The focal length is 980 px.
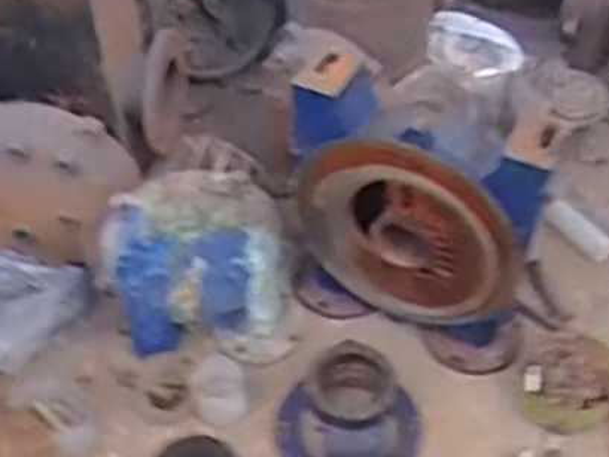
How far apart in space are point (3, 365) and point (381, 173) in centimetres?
70.6

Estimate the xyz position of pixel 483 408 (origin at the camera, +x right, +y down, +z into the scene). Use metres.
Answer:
(0.304, 0.306, 1.655)

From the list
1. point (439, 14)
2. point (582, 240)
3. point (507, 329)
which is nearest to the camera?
point (507, 329)

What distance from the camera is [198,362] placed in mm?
1703

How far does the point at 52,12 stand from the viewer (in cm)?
158.2

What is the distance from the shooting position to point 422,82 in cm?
197.4

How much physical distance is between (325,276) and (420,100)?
0.447 m

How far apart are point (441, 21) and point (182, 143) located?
74.1 centimetres

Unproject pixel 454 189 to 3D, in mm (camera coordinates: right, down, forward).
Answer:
(233, -60, 1513)

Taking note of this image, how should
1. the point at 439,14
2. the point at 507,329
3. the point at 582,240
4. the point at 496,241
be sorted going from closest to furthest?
1. the point at 496,241
2. the point at 507,329
3. the point at 582,240
4. the point at 439,14

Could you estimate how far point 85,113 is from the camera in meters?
1.663

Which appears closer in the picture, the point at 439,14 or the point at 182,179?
the point at 182,179

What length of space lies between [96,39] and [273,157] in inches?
19.81

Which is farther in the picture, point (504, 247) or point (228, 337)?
point (228, 337)

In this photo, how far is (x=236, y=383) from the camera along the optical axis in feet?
5.568

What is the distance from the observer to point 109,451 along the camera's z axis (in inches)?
63.29

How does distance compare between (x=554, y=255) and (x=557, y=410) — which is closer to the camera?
(x=557, y=410)

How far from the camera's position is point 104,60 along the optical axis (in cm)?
164.5

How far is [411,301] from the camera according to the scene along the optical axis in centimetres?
171.7

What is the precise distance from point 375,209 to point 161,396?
0.478 metres

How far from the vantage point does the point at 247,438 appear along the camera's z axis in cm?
163.9

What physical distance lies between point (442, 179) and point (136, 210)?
0.473m

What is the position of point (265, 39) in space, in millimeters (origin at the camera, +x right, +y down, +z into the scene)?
(-85, -420, 2187)
